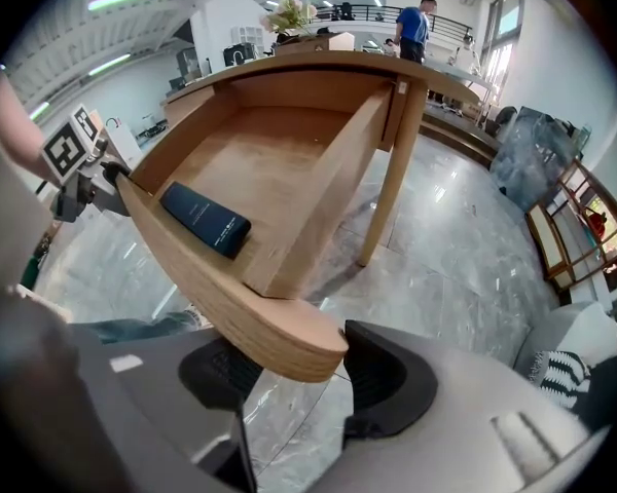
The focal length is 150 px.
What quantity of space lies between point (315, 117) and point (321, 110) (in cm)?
2.7

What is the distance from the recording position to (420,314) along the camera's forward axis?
1.190 ft

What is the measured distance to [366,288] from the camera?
0.411 m

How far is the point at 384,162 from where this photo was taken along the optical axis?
779mm

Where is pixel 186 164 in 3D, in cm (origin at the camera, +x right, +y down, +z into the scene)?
(-22.9, -15.4, 22.5)

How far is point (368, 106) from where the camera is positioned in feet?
0.348

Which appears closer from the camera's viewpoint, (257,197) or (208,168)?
(257,197)

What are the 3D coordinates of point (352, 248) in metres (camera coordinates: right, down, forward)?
(0.138, 0.005, 0.481)

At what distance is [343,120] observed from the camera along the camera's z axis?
0.199 m

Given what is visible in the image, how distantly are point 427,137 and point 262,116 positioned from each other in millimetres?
1853

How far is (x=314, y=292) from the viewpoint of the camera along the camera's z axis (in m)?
0.409

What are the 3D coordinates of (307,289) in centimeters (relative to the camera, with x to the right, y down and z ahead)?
(-0.1, 11.7, 41.4)

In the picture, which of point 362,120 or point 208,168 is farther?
point 208,168

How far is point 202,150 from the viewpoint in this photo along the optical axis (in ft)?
0.760

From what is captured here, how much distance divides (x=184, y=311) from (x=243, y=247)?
1.035ft

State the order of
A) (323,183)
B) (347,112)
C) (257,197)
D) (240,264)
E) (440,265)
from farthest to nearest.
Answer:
(440,265) > (347,112) > (257,197) > (240,264) > (323,183)

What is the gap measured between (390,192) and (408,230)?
336 millimetres

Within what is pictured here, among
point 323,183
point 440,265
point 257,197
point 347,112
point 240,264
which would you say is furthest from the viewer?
point 440,265

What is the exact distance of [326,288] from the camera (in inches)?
16.35

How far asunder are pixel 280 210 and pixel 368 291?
356mm

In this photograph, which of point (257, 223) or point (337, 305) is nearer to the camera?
point (257, 223)

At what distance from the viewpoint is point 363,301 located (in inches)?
15.46

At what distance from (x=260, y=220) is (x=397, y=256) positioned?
458 millimetres
